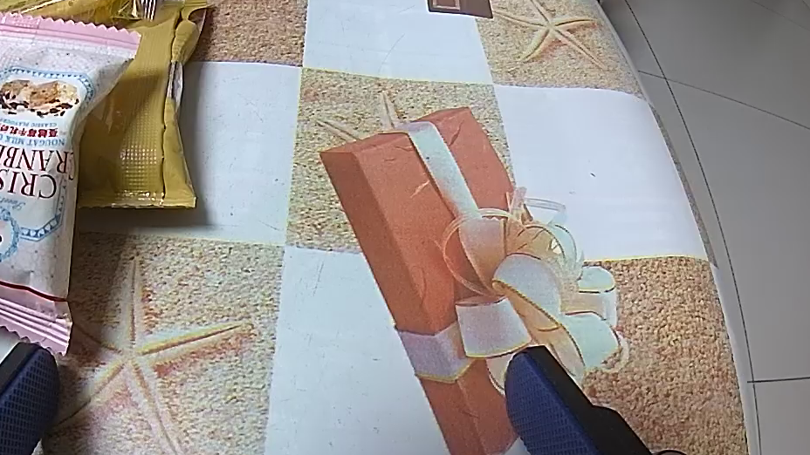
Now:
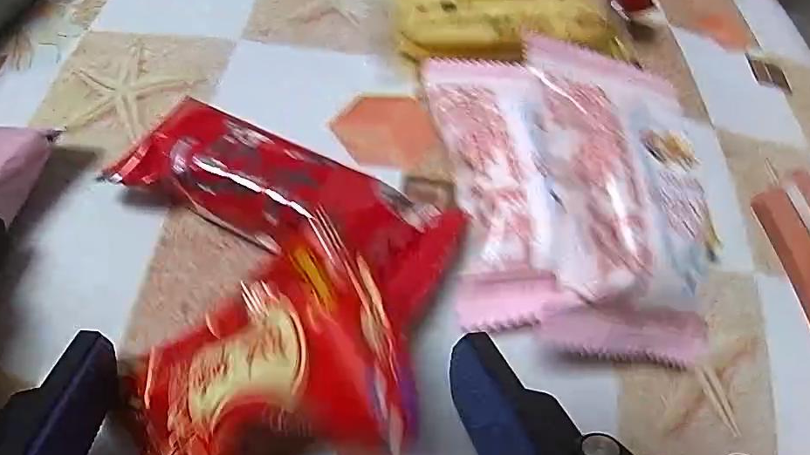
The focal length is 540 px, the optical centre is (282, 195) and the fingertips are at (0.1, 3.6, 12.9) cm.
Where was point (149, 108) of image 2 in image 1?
out of view
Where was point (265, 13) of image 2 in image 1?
out of view
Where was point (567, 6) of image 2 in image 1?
out of view
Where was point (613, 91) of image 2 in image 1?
[2, 47]
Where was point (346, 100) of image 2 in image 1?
out of view
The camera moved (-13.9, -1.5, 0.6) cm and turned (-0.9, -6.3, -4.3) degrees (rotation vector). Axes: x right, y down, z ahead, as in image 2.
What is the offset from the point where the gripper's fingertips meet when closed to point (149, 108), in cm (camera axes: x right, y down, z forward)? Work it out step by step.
In image 1: out of view, so can't triangulate
Depth by eye ≈ 16.9 cm
Right of the camera ≈ -4.3 cm
Down from the camera ≈ -2.8 cm
From the fingertips = (right, down, depth) - fingertips = (-4.3, -2.8, 16.9) - (0.1, 3.6, 12.9) = (-4.4, -6.4, 4.0) cm
If I closed now, would that point be between the fingertips? no
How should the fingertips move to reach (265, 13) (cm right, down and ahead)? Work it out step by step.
In image 1: out of view, so can't triangulate
Depth by eye ≈ 19.6 cm
Right of the camera ≈ -0.6 cm
Down from the camera ≈ -6.9 cm
From the fingertips = (right, down, depth) - fingertips = (-0.6, -6.9, 19.6) - (0.1, 3.6, 12.9) = (-0.7, -10.5, 6.7) cm
If I closed now, would that point be between the fingertips? no
